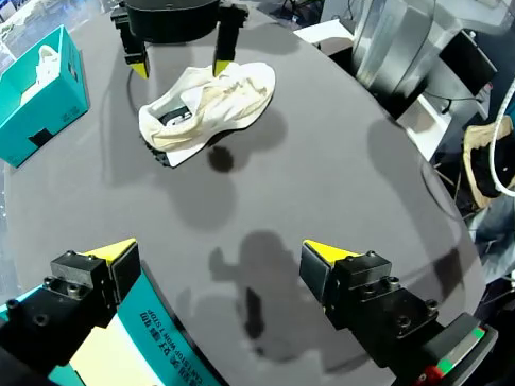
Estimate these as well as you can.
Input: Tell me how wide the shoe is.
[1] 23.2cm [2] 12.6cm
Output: 2
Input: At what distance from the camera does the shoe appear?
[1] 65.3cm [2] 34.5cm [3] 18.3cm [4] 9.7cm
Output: 2
